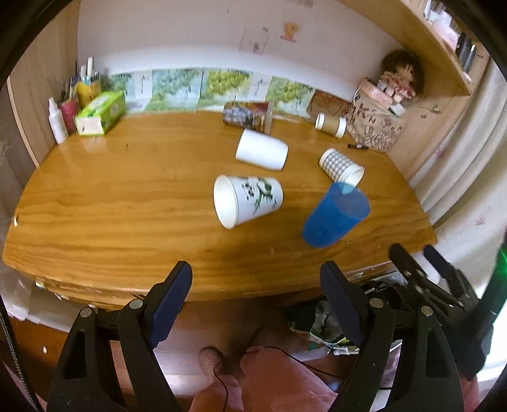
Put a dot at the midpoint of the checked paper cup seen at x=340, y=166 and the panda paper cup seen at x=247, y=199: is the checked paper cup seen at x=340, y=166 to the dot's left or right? Right
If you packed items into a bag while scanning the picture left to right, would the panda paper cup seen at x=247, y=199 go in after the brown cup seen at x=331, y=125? No
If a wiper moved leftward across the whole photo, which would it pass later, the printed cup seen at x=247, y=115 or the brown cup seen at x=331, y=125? The printed cup
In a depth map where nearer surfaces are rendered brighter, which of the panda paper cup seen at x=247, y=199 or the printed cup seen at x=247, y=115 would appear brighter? The panda paper cup
